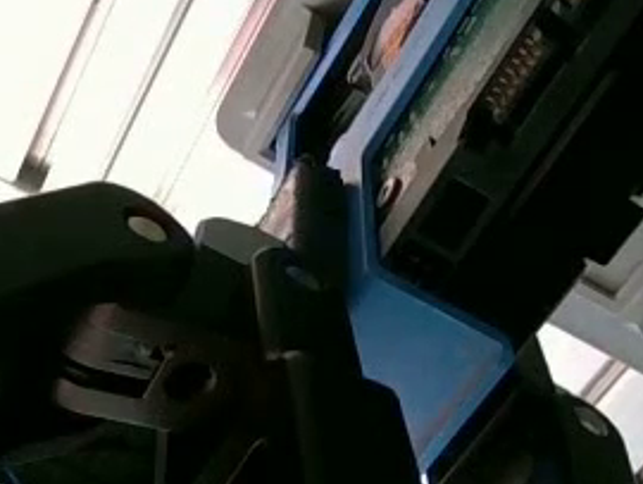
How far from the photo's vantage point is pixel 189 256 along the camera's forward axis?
0.111 m

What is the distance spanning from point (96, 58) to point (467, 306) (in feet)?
0.613

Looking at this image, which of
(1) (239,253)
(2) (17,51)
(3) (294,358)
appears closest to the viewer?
(3) (294,358)

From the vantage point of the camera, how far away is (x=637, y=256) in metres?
0.285

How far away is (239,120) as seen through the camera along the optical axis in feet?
0.929

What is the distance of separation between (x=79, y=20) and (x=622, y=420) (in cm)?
22.2

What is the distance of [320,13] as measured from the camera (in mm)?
267

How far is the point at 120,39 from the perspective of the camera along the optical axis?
279 mm

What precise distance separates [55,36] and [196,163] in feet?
0.178

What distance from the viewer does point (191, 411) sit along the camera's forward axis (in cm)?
11.0

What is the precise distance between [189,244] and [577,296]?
0.210 meters

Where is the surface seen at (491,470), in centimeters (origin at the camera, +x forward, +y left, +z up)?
(12.4, -2.3, -3.1)

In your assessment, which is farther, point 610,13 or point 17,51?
point 17,51

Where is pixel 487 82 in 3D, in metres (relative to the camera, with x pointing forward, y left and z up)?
(0.121, -0.021, 0.020)

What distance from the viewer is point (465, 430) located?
0.435ft

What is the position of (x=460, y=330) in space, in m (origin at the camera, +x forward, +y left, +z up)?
(0.126, -0.019, -0.012)

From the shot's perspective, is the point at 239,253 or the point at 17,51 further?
the point at 17,51

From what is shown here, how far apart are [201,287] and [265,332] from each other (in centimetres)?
1.4

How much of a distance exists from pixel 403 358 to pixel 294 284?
0.025 m

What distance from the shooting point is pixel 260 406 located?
0.095 metres

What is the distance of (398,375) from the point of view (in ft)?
0.427

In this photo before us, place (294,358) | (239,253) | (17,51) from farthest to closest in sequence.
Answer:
(17,51) > (239,253) > (294,358)
